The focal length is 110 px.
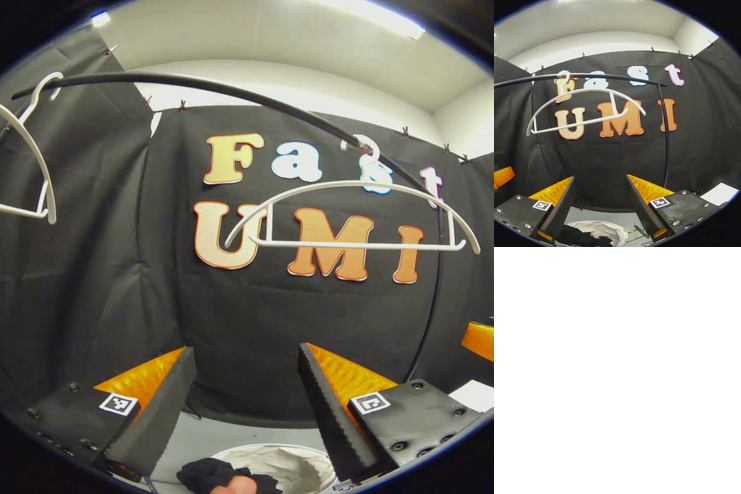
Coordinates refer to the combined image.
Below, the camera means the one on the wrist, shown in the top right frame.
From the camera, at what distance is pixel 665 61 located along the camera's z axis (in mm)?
884

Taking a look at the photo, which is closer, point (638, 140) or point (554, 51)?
point (638, 140)

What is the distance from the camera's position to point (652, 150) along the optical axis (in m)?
0.820

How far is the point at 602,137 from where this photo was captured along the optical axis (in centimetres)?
86.4

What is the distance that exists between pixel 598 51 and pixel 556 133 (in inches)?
44.93

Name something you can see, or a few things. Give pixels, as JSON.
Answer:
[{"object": "white sheet", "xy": [720, 193]}, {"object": "clothes", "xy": [579, 238]}]

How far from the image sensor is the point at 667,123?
0.403 meters

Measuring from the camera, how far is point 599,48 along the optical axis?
1.015 m

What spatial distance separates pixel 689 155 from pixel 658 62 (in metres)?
1.001

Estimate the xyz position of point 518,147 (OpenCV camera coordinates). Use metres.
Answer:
(-0.882, 0.248, 0.670)

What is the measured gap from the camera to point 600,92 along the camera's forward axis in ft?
3.087

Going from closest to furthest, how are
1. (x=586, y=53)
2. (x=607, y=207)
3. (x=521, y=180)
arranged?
(x=521, y=180) → (x=607, y=207) → (x=586, y=53)

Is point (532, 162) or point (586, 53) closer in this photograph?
point (532, 162)

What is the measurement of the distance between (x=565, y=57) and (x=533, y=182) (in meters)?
1.635

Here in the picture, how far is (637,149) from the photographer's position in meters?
0.831

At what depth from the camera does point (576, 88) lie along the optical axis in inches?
38.41

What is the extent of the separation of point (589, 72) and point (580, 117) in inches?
20.28

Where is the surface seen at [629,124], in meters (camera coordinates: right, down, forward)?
(0.091, 0.010, 0.859)
